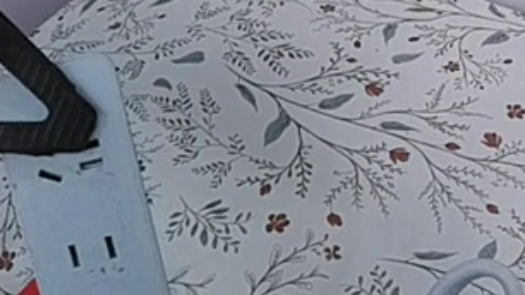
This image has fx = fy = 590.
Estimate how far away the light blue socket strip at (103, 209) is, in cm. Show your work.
Real span ~ 4.3 cm
Opposite edges: (22, 230), (147, 199)
Span in the image = sqrt((147 - 22)**2 + (230 - 199)**2) = 129 px
Distance = focal length * real span / span in the image = 590 * 4.3 / 129 = 19.7 cm
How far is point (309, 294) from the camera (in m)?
0.36
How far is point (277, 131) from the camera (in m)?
0.45
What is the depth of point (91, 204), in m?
0.19
